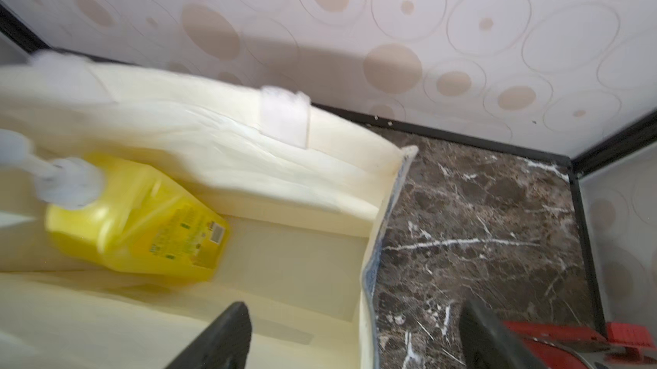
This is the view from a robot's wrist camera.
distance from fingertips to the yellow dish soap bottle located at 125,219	233 millimeters
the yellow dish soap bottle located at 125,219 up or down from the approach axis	down
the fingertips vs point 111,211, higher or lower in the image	lower
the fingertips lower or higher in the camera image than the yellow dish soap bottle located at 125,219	lower
